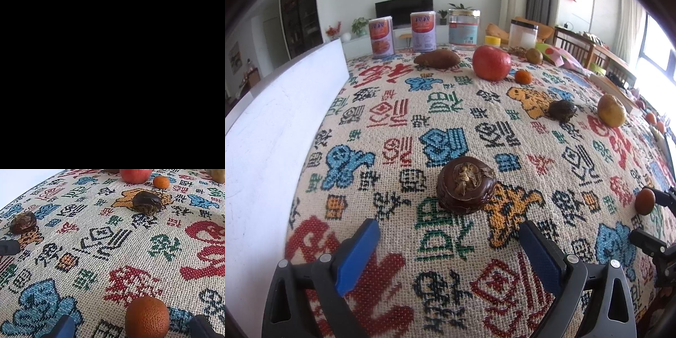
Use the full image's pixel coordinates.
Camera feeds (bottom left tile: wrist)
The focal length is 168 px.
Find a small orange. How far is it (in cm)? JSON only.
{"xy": [147, 320], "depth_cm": 9.4}
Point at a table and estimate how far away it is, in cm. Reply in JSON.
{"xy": [102, 248], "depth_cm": 17.4}
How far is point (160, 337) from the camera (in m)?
0.095
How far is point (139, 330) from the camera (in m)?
0.093
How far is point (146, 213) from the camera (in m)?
0.217
